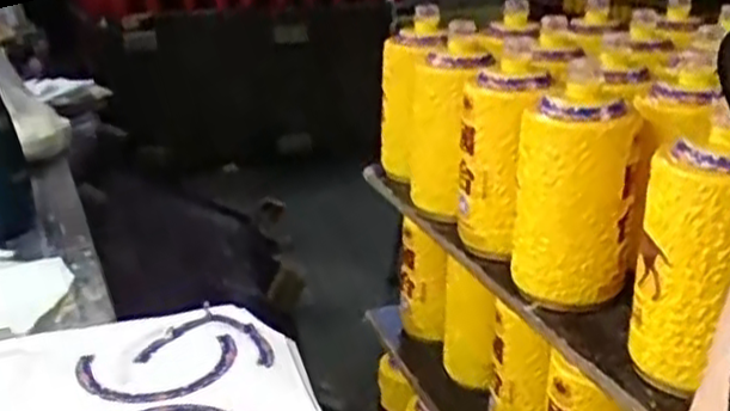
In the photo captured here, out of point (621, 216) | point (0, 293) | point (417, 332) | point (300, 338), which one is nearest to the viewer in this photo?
point (621, 216)

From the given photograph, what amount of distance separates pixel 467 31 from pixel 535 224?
0.922 feet

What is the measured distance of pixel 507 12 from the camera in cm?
100.2

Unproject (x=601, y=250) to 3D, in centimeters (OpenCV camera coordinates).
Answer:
(18.4, 3.5, 66.8)

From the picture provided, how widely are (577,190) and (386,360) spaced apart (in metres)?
0.519

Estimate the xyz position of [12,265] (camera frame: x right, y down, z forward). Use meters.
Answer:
(-0.330, 0.056, 0.797)

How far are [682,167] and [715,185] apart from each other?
2.3 centimetres

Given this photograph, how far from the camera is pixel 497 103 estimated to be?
0.749m

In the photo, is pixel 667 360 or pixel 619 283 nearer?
pixel 667 360

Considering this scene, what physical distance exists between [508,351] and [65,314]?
40.5 cm

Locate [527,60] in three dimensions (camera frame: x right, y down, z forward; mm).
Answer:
(144, -129, 763)

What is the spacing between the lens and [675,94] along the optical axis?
2.254 feet

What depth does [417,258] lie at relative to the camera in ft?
3.402

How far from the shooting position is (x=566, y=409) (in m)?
0.704

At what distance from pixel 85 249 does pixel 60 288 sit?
2.39 inches

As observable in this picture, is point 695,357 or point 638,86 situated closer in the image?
point 695,357

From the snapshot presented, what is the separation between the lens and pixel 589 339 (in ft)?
2.083

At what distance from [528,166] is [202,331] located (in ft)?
0.927

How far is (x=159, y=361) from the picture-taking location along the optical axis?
61.2 cm

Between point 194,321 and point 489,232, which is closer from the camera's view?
point 194,321

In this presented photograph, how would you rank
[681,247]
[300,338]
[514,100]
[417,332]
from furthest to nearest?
1. [300,338]
2. [417,332]
3. [514,100]
4. [681,247]

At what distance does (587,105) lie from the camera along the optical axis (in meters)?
0.652

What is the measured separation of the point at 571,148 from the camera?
0.647 metres
